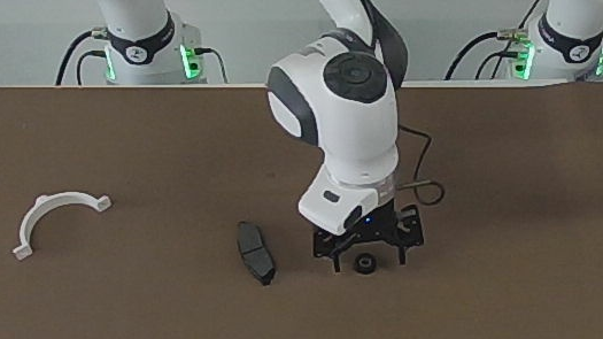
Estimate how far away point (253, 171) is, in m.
1.132
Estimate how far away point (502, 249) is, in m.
1.050
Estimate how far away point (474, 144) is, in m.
1.173
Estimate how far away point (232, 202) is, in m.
1.093
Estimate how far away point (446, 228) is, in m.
1.071
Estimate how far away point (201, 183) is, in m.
1.111
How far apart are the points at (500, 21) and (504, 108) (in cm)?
80.8
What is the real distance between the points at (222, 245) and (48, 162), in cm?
33.5
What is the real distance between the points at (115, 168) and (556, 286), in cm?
70.7
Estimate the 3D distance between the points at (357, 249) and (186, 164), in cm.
32.2
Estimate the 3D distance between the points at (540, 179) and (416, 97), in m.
0.265
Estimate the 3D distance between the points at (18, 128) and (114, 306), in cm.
40.3
